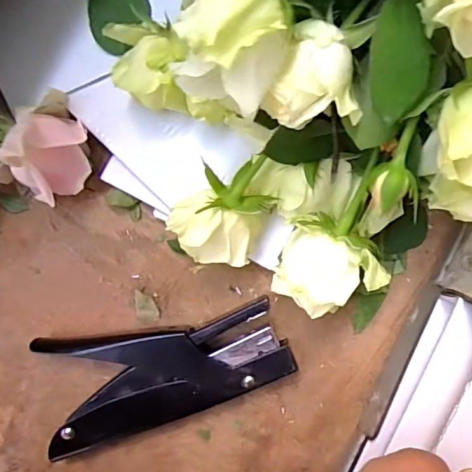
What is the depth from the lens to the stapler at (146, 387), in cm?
29.2
